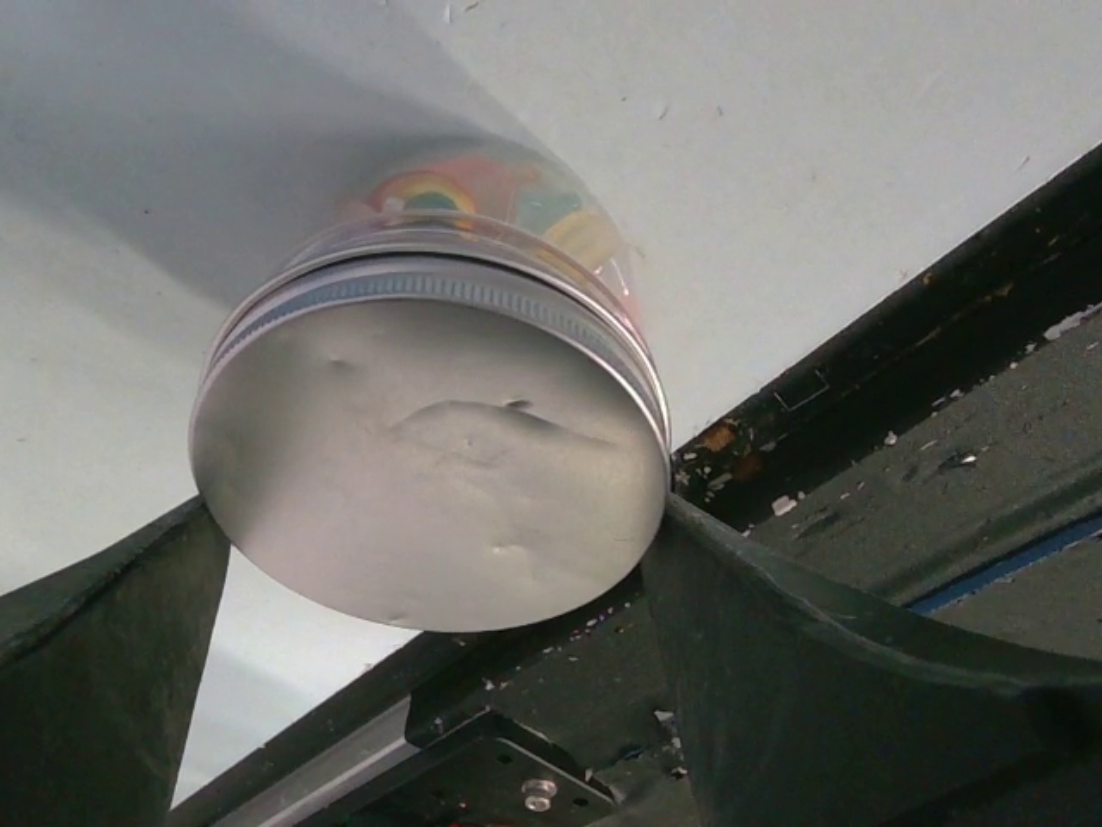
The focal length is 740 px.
Q: Can you estimate how wide the round metal lid at 433,448 actually is, in centimetres?
A: The round metal lid at 433,448: about 7.8 cm.
